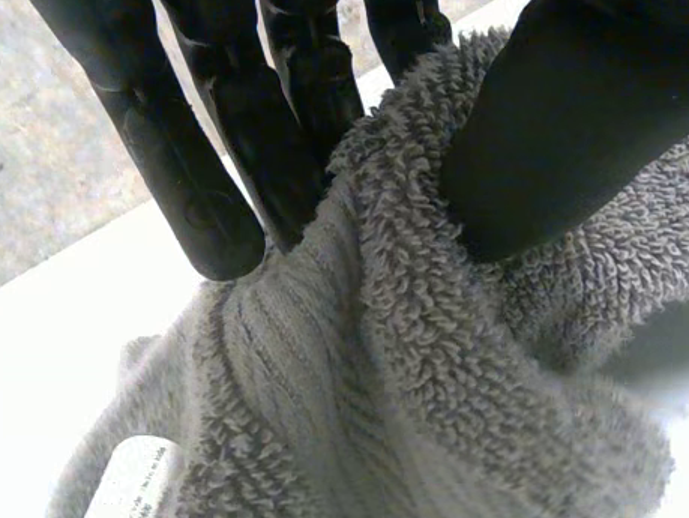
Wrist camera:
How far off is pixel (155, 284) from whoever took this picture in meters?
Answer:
0.499 m
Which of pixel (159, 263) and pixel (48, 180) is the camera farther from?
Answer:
pixel (48, 180)
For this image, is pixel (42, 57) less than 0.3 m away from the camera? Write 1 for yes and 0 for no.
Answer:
0
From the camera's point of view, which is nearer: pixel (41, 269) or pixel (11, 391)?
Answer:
pixel (11, 391)
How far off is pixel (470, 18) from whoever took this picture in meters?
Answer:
0.788 m
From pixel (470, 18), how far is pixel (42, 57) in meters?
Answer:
0.518 m
